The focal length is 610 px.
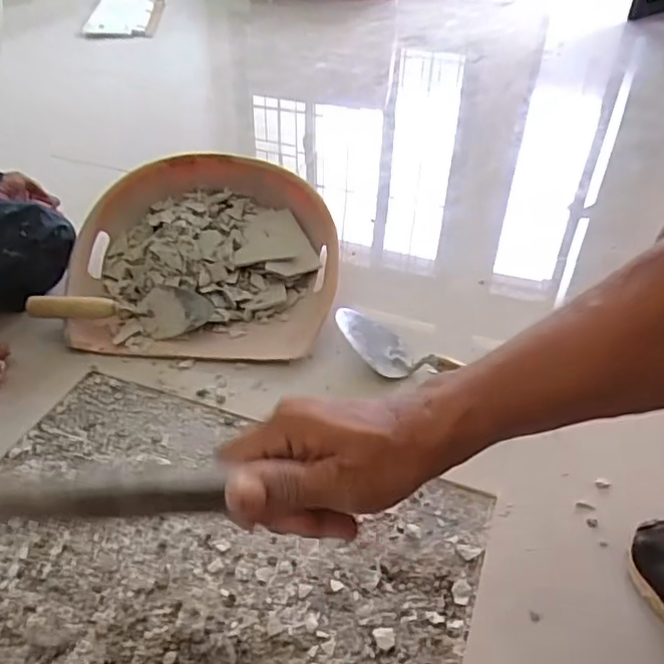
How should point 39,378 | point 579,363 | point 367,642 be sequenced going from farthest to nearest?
1. point 39,378
2. point 367,642
3. point 579,363

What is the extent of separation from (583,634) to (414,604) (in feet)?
0.56

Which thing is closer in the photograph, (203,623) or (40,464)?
(203,623)

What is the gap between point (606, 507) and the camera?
739mm

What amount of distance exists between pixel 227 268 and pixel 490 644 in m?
0.66

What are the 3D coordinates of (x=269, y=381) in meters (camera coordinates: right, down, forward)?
(-0.091, 0.072, 0.889)

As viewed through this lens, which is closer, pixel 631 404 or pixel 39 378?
pixel 631 404

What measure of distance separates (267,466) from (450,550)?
0.45 meters

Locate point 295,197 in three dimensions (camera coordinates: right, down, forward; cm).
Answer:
(-6.4, -23.5, 107.0)

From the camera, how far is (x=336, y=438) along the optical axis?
1.095ft

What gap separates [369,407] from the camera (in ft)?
1.16

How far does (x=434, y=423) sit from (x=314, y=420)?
0.07 meters

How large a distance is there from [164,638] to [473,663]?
1.007 ft

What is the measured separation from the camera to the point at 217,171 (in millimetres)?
1084

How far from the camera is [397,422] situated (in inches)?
13.65

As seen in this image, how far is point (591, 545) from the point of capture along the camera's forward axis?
69.7cm

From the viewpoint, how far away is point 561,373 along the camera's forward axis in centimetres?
36.3

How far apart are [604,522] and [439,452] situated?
475 mm

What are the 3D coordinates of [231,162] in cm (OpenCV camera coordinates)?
(-17.5, -29.3, 106.2)

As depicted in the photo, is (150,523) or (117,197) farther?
(117,197)

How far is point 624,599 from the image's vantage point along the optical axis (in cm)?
64.8

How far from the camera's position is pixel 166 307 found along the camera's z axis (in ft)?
3.09

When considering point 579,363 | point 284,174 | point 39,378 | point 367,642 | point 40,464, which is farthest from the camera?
point 284,174
